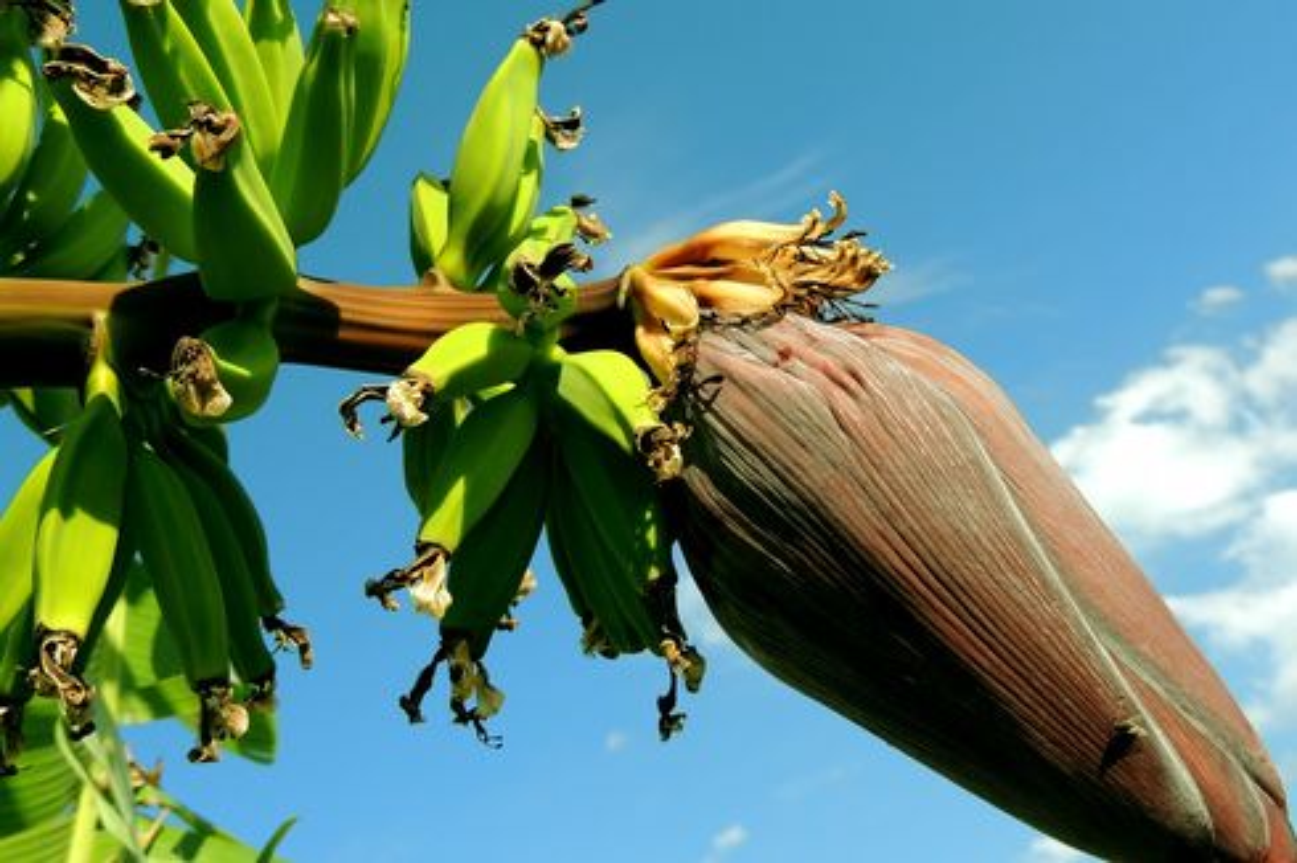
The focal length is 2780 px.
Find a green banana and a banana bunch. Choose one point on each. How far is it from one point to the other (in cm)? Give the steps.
Green banana: at (80, 544), depth ≈ 84.1 cm
Banana bunch: at (533, 483), depth ≈ 91.6 cm
Gap across the image ≈ 13.5 cm
Depth gap = 91.6 − 84.1 = 7.5 cm
Distance = √(gap across the image² + depth gap²) = √(13.5² + 7.5²) = 15.4 cm
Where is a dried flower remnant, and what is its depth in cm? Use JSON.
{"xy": [745, 279], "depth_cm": 91.5}
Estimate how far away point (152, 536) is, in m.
0.871
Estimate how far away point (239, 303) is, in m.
0.864
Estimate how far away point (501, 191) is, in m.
0.965
